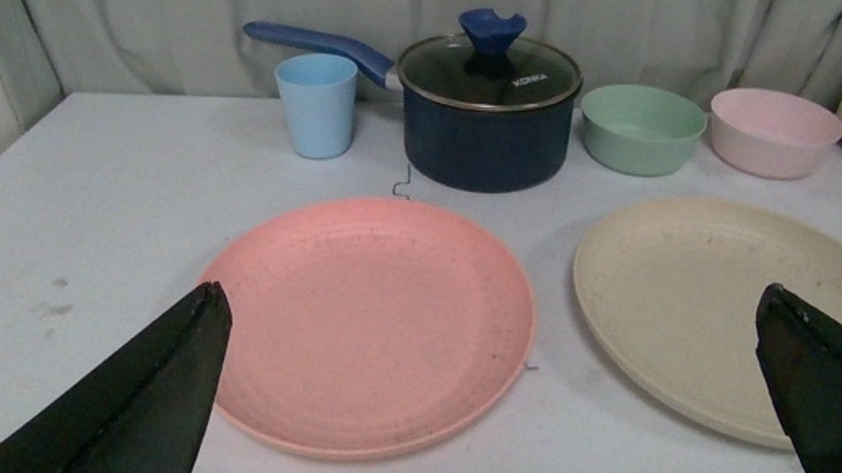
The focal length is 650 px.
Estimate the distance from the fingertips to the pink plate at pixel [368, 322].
approximately 14.1in
